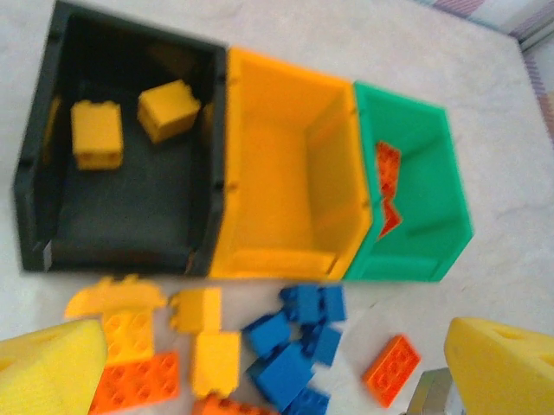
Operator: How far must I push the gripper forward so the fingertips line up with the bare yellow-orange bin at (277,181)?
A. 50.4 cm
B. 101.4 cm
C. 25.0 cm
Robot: C
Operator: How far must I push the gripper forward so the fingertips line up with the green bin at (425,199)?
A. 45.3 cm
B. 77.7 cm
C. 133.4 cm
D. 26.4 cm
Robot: D
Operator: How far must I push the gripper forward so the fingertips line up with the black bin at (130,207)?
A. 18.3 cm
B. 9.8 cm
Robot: A
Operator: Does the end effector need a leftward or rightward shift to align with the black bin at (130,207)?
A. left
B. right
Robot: A
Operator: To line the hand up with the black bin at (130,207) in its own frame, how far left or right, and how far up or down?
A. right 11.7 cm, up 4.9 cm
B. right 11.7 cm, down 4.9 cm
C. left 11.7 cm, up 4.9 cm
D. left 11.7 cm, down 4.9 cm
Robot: D
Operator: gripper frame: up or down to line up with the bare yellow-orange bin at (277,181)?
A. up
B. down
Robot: B
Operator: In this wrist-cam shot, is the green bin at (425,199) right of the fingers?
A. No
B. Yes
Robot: B
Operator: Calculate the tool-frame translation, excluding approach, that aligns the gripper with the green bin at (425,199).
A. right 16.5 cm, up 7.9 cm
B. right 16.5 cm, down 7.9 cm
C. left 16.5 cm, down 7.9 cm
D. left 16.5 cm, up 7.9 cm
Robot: B
